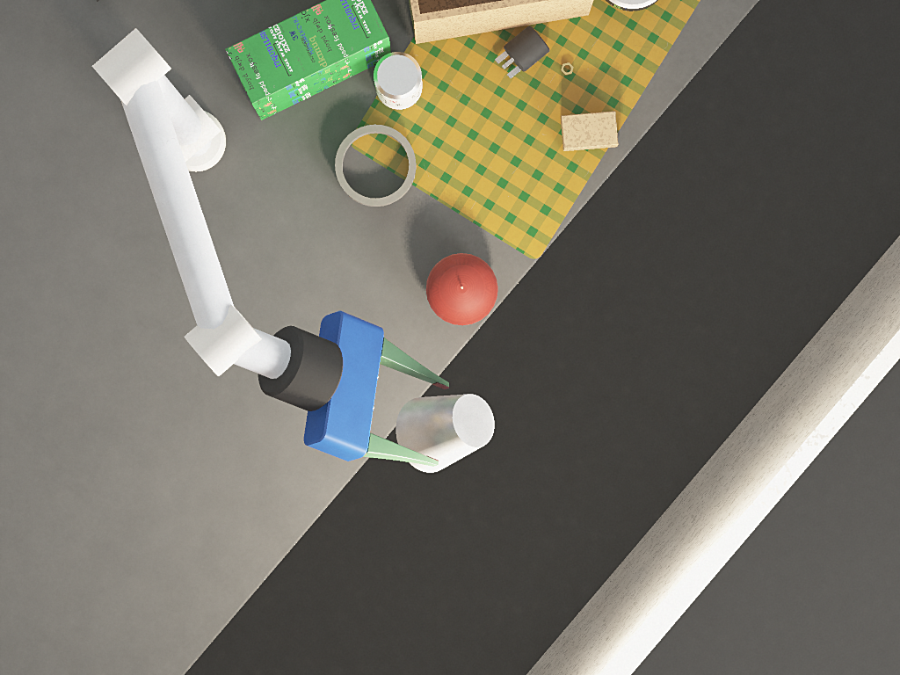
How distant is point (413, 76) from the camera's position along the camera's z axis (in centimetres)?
408.0

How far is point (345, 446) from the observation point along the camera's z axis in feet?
12.263

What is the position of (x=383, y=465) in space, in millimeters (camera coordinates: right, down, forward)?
(-91, 176, 5081)

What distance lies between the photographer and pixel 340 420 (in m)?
3.737

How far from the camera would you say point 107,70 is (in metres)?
3.592

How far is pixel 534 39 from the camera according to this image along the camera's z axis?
4180 mm

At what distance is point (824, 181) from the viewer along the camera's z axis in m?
5.091

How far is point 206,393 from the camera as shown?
4205 mm

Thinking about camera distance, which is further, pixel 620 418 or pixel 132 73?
pixel 620 418

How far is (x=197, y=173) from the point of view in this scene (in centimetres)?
421.2

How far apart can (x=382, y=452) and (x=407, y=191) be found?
51.5 cm

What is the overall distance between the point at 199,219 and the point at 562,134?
0.684m

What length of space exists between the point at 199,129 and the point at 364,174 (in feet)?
0.888

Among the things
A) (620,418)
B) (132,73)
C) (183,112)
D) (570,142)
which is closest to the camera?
(132,73)

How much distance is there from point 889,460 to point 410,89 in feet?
4.178

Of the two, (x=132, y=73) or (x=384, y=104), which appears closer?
(x=132, y=73)

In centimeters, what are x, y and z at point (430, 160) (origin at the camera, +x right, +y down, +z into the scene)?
(-2.3, -20.2, 421.2)

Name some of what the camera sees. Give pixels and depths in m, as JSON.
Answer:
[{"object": "cup", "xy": [445, 427], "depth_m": 3.811}, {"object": "box", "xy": [308, 53], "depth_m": 4.005}]
